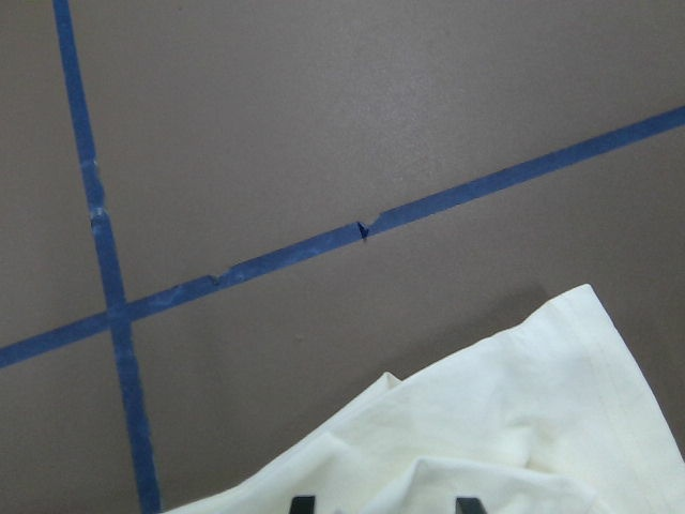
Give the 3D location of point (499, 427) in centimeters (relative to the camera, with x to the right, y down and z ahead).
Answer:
(6.1, 6.8, 19.5)

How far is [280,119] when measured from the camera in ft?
0.902

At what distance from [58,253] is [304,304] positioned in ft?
0.433

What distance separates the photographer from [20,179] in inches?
10.76

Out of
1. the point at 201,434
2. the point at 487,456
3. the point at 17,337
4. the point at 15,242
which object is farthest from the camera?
the point at 15,242

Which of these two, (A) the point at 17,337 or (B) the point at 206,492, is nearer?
(B) the point at 206,492

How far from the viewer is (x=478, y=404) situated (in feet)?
0.650

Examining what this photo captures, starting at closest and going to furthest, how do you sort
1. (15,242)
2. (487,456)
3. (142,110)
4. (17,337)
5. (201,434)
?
1. (487,456)
2. (201,434)
3. (17,337)
4. (15,242)
5. (142,110)

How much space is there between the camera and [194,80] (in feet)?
0.952

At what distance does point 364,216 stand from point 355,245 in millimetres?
16

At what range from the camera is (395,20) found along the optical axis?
0.295m

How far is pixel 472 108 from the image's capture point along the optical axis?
0.267 m

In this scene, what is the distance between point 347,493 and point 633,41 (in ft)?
0.911

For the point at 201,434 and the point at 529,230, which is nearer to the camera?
the point at 201,434

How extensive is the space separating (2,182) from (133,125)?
0.254ft

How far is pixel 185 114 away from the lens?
0.281 meters

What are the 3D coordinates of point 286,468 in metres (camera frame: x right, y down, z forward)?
(-0.023, 0.084, 0.195)

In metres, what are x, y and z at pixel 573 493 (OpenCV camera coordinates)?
(0.085, 0.088, 0.183)

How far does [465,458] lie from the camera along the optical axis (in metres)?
0.191

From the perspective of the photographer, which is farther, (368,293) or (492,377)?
(368,293)

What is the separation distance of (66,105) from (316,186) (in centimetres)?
16.2

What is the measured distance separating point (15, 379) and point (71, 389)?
29 mm

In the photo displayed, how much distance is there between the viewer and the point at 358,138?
26.6 cm
